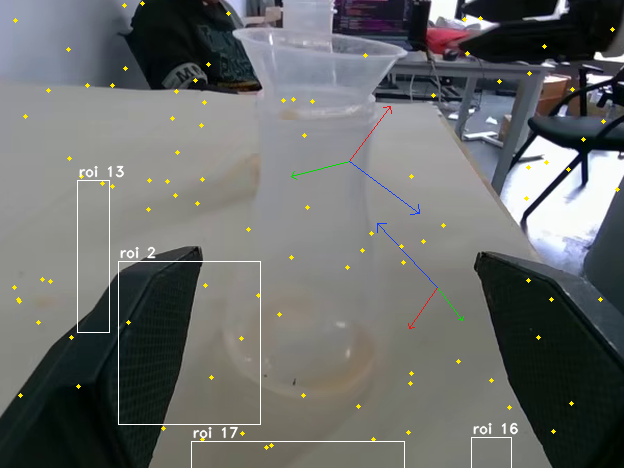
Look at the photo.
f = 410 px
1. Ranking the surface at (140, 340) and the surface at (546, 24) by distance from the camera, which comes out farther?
The surface at (546, 24)
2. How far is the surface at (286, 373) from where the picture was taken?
191 mm
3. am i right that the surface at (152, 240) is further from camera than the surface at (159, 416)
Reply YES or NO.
YES
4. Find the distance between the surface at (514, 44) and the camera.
269 mm
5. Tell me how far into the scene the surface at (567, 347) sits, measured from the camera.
68 mm
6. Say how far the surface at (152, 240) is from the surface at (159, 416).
242 mm
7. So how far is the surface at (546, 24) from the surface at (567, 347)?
274 mm
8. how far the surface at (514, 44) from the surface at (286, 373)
253 mm
